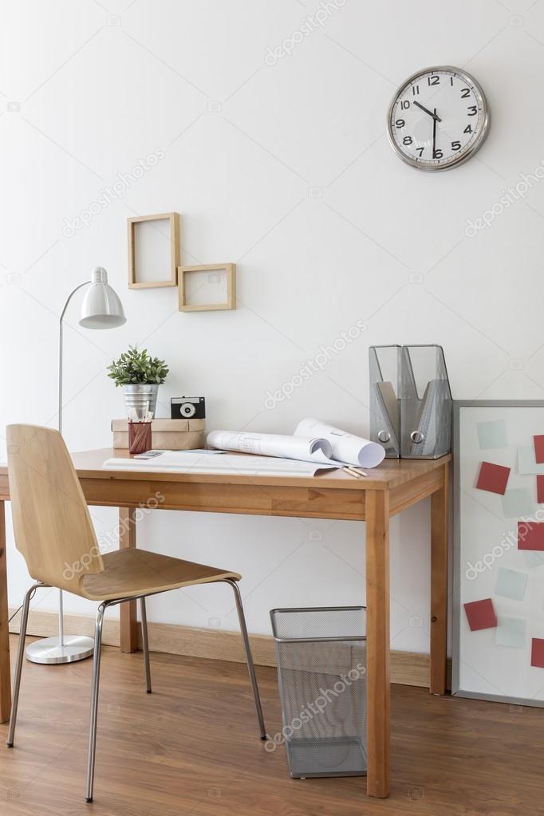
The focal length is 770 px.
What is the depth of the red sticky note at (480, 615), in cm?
218.2
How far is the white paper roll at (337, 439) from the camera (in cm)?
186.0
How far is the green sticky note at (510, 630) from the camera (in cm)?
214.8
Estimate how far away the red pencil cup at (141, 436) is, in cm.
227.9
